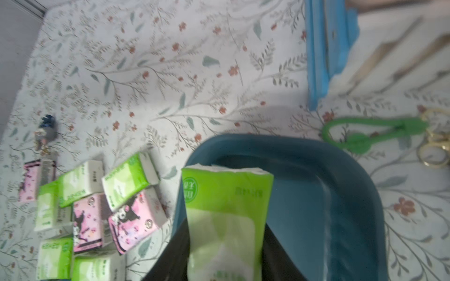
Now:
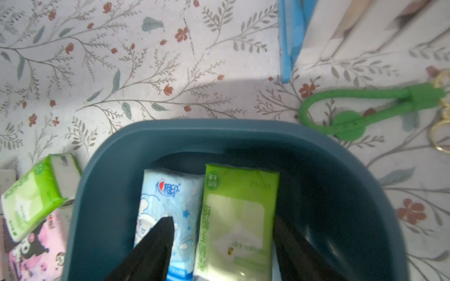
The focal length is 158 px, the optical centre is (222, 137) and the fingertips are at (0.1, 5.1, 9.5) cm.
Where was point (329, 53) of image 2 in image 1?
[345, 91]
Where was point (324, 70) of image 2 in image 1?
[341, 103]
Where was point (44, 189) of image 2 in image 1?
[136, 175]
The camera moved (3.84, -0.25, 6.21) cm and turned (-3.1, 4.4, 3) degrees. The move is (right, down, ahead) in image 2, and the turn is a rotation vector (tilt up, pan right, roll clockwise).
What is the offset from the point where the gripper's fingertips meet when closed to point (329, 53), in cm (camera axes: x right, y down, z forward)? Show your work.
Match in image 1: (345, 91)
Lens distortion: small
Without the rotation = (345, 91) rotated by (3.1, -4.4, -3) degrees = (326, 78)
Disparity in y = 78 - 53 = 25 px
Pixels from centre = 78 - 137 = -59 px
Depth = (focal length * move down - pixels from centre * move ahead) / disparity = (158 * (-0.25) - (-59) * 6.21) / 25 = (-39.5 - (-366.39)) / 25 = 326.89 / 25 = 13.1 cm
Right of the camera: about 9.0 cm
Down from the camera: about -6.5 cm
From the fingertips = (right, down, depth) - fingertips = (9.0, -6.5, 13.1) - (0.1, 5.1, 9.5) = (8.9, -11.6, 3.6) cm
Between the fingers? no
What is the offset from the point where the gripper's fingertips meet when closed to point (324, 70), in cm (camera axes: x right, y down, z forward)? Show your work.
Match in image 1: (341, 103)
Lens distortion: small
Without the rotation = (341, 103) rotated by (3.1, -4.4, -3) degrees = (322, 90)
Disparity in y = 90 - 70 = 20 px
Pixels from centre = 90 - 137 = -47 px
Depth = (focal length * move down - pixels from centre * move ahead) / disparity = (158 * (-0.25) - (-47) * 6.21) / 20 = (-39.5 - (-291.87)) / 20 = 252.37 / 20 = 12.6 cm
Right of the camera: about 8.2 cm
Down from the camera: about -5.0 cm
From the fingertips = (right, down, depth) - fingertips = (8.2, -5.0, 12.6) - (0.1, 5.1, 9.5) = (8.1, -10.1, 3.1) cm
Between the fingers? no
